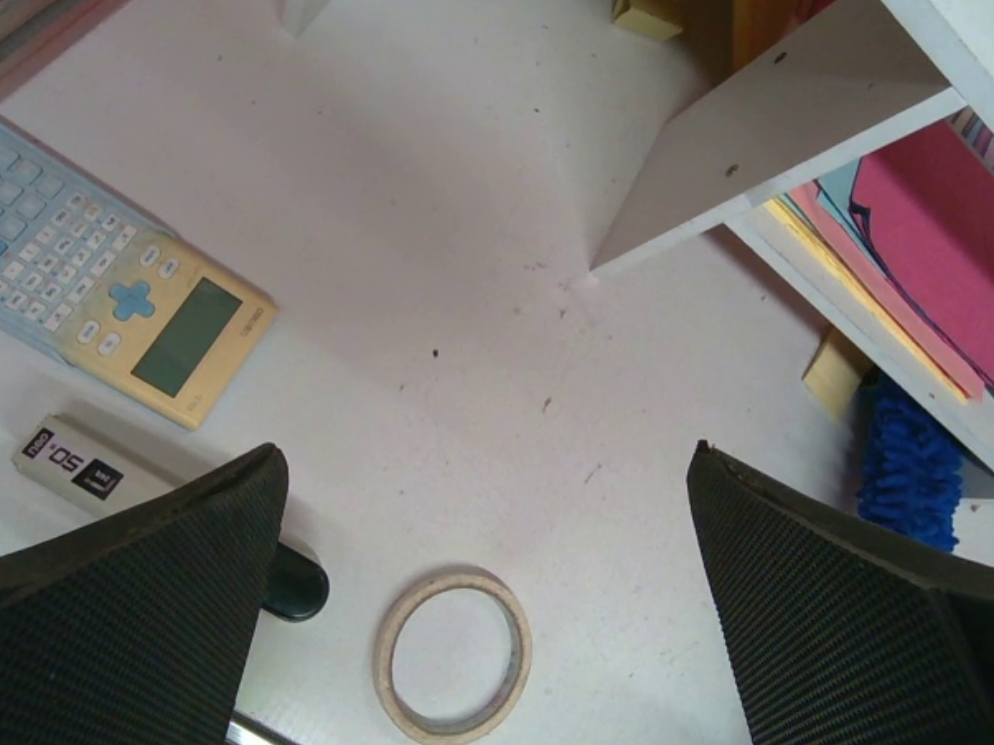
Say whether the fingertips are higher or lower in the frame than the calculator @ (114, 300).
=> In the frame, the fingertips appear lower than the calculator @ (114, 300).
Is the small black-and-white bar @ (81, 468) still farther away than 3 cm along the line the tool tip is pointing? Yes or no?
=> Yes.
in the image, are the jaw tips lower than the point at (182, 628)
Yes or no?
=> No.
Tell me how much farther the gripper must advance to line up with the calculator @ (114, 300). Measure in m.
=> The calculator @ (114, 300) is 0.145 m ahead.
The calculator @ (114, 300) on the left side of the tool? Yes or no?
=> Yes.
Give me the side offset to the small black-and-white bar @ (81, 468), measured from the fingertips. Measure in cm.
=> About 17.3 cm left.
